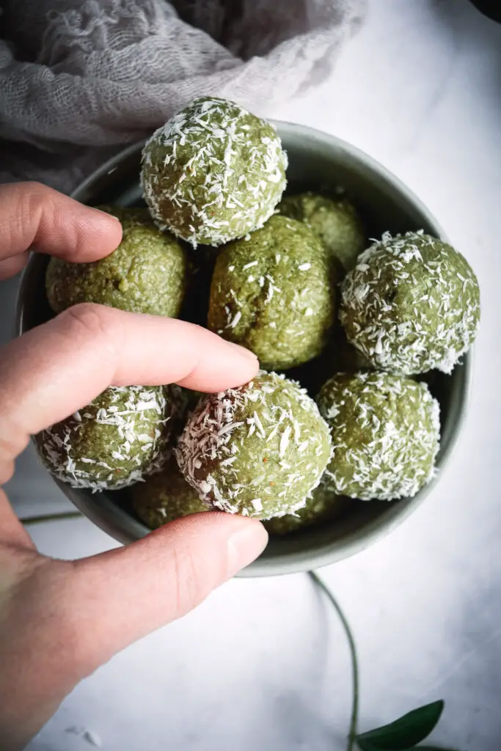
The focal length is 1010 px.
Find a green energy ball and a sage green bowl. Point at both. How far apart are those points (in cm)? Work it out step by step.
Green energy ball: at (255, 447), depth ≈ 25.6 cm
Sage green bowl: at (378, 216), depth ≈ 30.4 cm
Difference in the image plane ≈ 7.6 cm
Depth difference = 30.4 - 25.6 = 4.8 cm
Total distance = √(difference in the image plane² + depth difference²) = √(7.6² + 4.8²) = 9.0 cm
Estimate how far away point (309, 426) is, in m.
0.262
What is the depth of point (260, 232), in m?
0.278
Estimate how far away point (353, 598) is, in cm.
33.7
